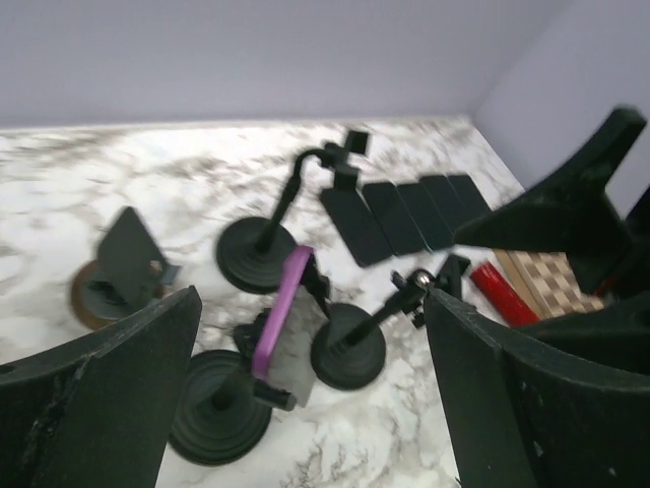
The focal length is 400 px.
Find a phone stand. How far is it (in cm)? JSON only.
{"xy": [129, 275], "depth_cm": 36.4}
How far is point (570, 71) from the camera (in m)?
0.823
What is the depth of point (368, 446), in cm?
44.8
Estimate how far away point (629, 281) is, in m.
0.227
